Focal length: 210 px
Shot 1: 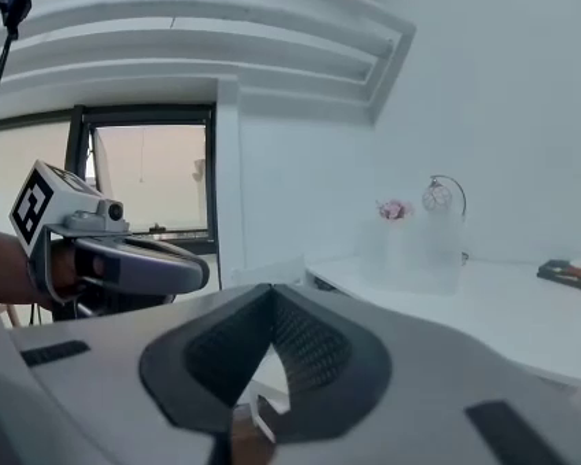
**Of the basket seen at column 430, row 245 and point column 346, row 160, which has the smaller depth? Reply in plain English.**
Between the basket seen at column 430, row 245 and point column 346, row 160, the one closer to the camera is the basket seen at column 430, row 245.

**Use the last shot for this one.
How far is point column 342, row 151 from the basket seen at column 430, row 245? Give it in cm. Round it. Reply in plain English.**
Taking depth into account, point column 342, row 151 and the basket seen at column 430, row 245 are 71 cm apart.

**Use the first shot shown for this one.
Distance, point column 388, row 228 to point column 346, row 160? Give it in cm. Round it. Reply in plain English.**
Point column 388, row 228 and point column 346, row 160 are 53 cm apart.

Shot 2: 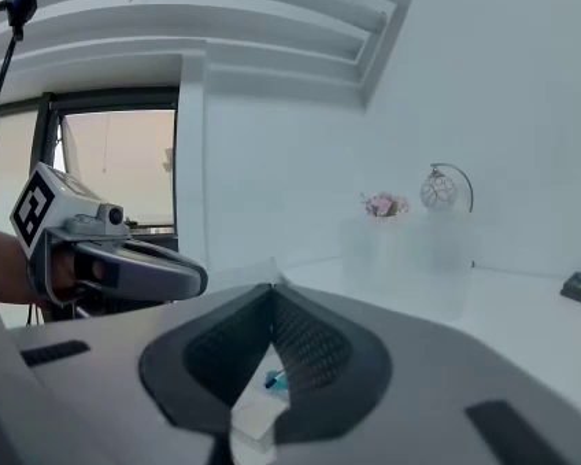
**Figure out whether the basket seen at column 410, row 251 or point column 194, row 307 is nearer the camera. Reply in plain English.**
Out of point column 194, row 307 and the basket seen at column 410, row 251, closest to the camera is point column 194, row 307.

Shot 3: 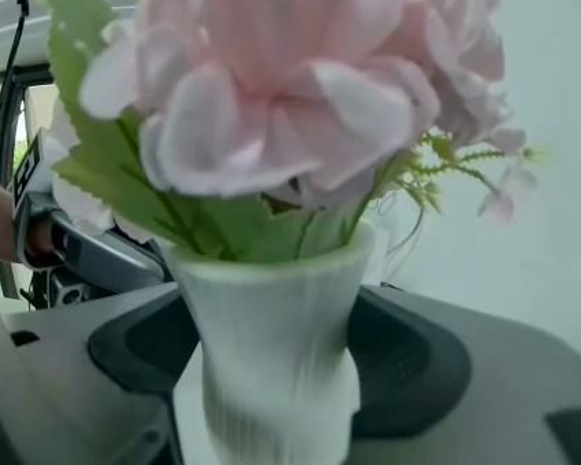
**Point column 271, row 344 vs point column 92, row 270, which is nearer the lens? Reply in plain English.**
Of point column 271, row 344 and point column 92, row 270, the shallower in depth is point column 271, row 344.

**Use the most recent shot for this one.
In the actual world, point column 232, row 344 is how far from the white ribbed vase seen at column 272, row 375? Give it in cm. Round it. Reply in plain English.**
Measured in 3D, the distance from point column 232, row 344 to the white ribbed vase seen at column 272, row 375 is 2 cm.

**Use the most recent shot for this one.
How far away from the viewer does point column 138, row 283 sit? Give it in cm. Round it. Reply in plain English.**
Measured from the camera, point column 138, row 283 is 10 cm away.

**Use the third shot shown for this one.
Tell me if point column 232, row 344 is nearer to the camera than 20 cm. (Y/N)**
Y

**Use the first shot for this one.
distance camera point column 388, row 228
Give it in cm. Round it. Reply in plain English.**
Point column 388, row 228 lies at roughly 87 cm from the camera.

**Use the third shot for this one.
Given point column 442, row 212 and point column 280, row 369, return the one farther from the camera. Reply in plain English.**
Between point column 442, row 212 and point column 280, row 369, the object deeper in the scene is point column 442, row 212.

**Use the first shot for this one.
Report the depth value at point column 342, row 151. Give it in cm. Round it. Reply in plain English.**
The distance from the camera to point column 342, row 151 comes out to 117 cm.

